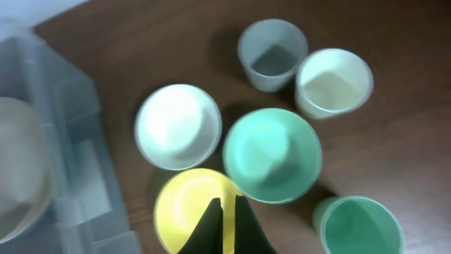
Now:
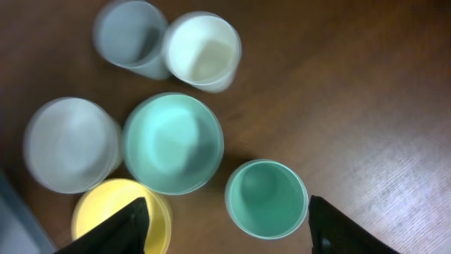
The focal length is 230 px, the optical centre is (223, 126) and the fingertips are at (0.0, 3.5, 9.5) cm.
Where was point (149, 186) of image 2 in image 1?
[237, 185]
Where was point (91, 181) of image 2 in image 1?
[181, 163]
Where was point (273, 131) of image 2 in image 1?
[360, 171]
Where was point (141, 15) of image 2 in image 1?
[278, 34]
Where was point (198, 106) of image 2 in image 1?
[301, 128]
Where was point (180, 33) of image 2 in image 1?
[316, 59]
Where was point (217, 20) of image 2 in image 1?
[354, 59]
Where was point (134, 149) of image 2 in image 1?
[230, 147]
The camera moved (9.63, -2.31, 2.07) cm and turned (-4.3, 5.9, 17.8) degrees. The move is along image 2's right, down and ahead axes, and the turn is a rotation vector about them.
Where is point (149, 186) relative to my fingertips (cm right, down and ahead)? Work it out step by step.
Match in image 1: (237, 185)
Lens distortion: small
Corrected for the turn = (237, 185) rotated by (4.3, -5.9, -17.8) degrees = (228, 164)
Parallax in x = 228 - 149 = 79 px
Pixels from centre = 228 - 223 = 5 px
Depth = (focal length * move right - pixels from centre * move ahead) / parallax = (230 * 9.63 - 5 * 2.07) / 79 = (2214.9 - 10.35) / 79 = 2204.55 / 79 = 27.9 cm
Right of the camera ~ -9.1 cm
Down from the camera ~ 7.4 cm
From the fingertips = (right, down, depth) - fingertips = (-9.1, 7.4, 27.9) - (0.0, 3.5, 9.5) = (-9.1, 3.9, 18.4) cm
Would closing now pinch that exact spot? no
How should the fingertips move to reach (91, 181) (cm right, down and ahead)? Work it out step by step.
Match in image 1: (181, 163)
Lens distortion: small
Corrected for the turn = (181, 163) rotated by (4.3, -5.9, -17.8) degrees = (168, 161)
Parallax in x = 168 - 91 = 77 px
Pixels from centre = 168 - 223 = -55 px
Depth = (focal length * move right - pixels from centre * move ahead) / parallax = (230 * 9.63 - (-55) * 2.07) / 77 = (2214.9 - (-113.85)) / 77 = 2328.75 / 77 = 30.2 cm
Right of the camera ~ -17.5 cm
Down from the camera ~ 7.4 cm
From the fingertips = (right, down, depth) - fingertips = (-17.5, 7.4, 30.2) - (0.0, 3.5, 9.5) = (-17.5, 3.9, 20.7) cm
Would closing now pinch that exact spot? no
